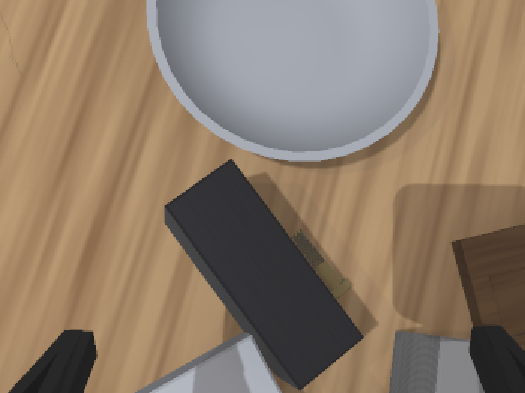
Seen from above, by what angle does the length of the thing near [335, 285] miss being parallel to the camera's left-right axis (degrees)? 52
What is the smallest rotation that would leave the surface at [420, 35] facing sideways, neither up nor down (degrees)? 29
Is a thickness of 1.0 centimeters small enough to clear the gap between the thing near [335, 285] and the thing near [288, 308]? no
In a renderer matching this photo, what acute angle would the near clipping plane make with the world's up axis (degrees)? 78
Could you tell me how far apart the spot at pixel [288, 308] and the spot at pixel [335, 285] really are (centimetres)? 4.2
